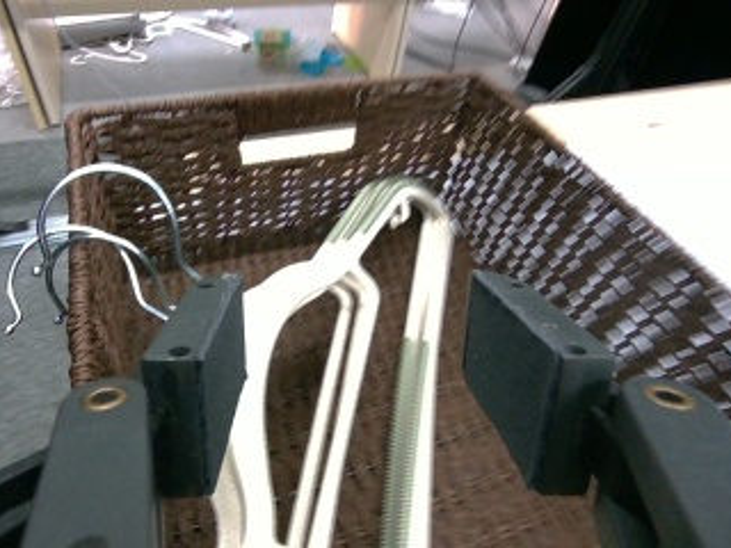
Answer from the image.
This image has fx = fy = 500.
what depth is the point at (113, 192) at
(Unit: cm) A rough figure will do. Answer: 29 centimeters
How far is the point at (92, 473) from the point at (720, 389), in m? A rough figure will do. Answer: 0.26 meters
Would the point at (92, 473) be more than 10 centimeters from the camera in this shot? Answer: No
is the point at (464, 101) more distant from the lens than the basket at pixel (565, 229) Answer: Yes
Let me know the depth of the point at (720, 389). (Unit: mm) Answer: 236 millimeters
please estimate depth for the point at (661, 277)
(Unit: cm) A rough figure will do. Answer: 25 centimeters
